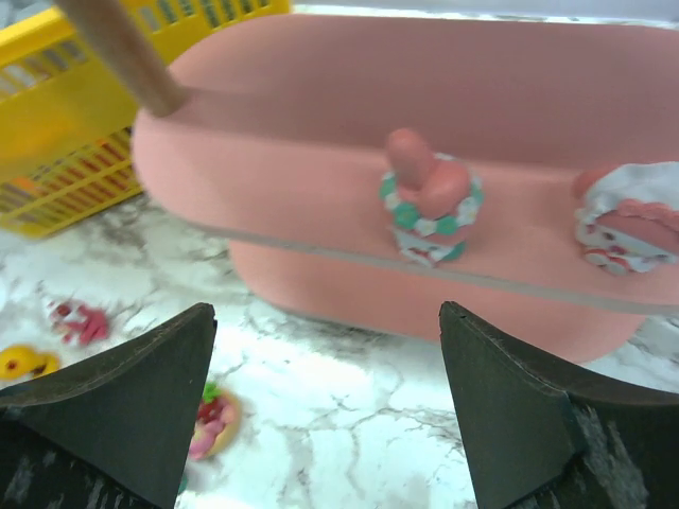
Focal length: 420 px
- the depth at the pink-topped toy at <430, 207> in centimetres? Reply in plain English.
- I'd estimate 16.3 centimetres.
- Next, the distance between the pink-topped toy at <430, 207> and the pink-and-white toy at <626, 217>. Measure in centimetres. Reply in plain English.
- Around 7.5 centimetres, point to point.
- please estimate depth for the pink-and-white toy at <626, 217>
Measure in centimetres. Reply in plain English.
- 15.8 centimetres.
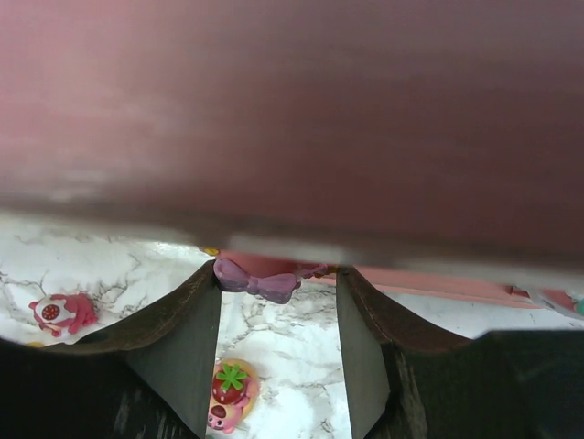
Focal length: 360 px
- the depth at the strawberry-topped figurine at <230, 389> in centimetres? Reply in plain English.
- I'd estimate 30.8 centimetres.
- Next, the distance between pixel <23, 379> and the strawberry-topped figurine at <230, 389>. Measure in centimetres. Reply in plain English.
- Around 29.7 centimetres, point to point.
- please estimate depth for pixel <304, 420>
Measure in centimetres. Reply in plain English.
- 35.0 centimetres.
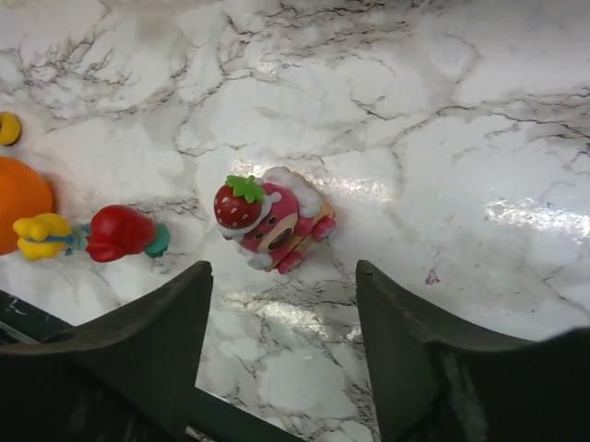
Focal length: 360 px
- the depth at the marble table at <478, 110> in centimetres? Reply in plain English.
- I'd estimate 18.5 centimetres.
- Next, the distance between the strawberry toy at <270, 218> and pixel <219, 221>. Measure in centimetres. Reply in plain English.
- Around 2.3 centimetres, point to point.
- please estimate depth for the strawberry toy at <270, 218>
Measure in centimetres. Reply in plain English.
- 16.6 centimetres.
